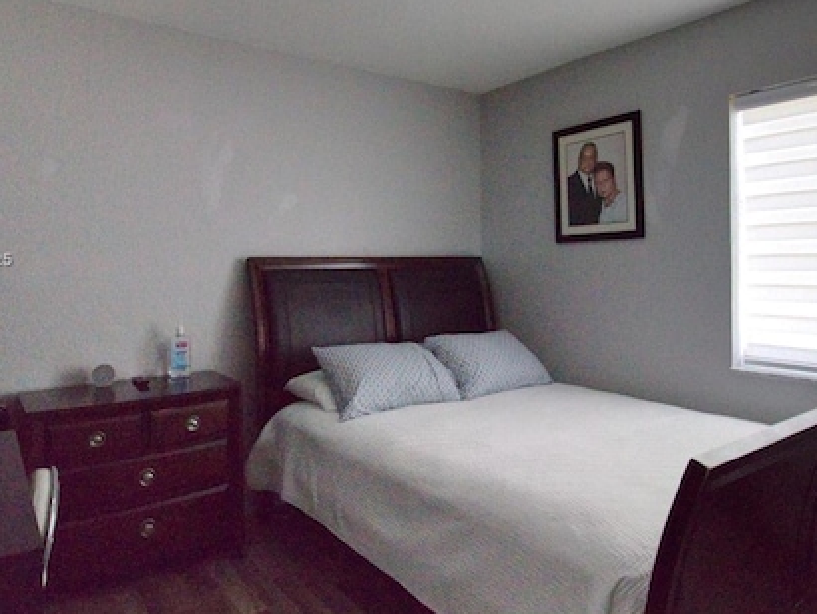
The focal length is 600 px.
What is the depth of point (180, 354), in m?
2.76
